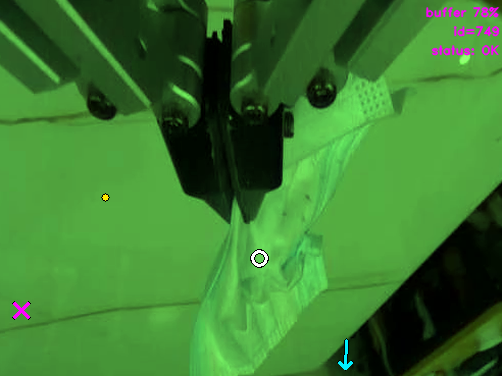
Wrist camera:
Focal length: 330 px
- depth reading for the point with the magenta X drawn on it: 47.9 cm
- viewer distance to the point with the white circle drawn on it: 15.6 cm
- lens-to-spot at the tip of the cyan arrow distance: 290.2 cm
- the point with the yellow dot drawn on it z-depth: 38.4 cm
